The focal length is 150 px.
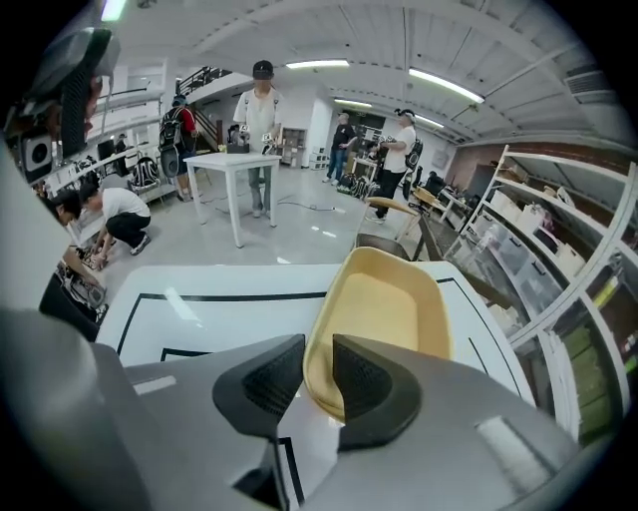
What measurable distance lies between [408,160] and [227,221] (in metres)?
2.447

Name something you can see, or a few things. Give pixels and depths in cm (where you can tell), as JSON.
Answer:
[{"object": "table", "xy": [209, 293], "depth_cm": 15.1}, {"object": "container", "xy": [385, 309]}]

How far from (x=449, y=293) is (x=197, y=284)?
392 millimetres

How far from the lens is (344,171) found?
3.502 metres

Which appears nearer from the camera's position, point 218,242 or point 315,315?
point 315,315

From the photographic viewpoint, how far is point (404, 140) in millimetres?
1449

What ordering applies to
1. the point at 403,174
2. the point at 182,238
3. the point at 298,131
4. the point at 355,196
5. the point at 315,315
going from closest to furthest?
the point at 315,315 < the point at 182,238 < the point at 403,174 < the point at 355,196 < the point at 298,131

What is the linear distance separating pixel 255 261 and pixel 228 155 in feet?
3.576

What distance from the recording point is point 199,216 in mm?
1472

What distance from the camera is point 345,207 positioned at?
2.596m

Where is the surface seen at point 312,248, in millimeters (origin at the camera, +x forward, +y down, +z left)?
(1586, -130, 63)

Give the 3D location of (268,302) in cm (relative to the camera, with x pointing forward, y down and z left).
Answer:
(16.0, 4.7, 5.5)

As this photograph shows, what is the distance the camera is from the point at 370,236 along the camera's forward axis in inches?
43.74

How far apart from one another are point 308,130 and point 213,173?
9.962 feet

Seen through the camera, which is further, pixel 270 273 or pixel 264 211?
pixel 264 211

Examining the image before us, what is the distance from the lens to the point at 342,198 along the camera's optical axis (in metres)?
2.950

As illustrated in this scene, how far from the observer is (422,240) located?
1.056 meters

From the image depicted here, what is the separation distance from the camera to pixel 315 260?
1.445 meters
